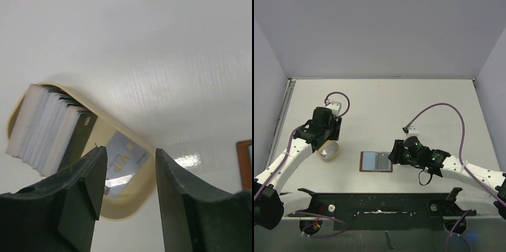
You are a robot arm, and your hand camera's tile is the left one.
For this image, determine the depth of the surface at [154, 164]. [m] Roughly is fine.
0.27 m

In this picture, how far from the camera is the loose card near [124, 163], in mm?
279 mm

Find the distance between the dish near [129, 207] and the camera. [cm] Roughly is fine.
26 cm

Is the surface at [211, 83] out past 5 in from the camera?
yes

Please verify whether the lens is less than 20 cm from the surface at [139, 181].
no

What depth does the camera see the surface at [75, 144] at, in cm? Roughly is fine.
25 cm

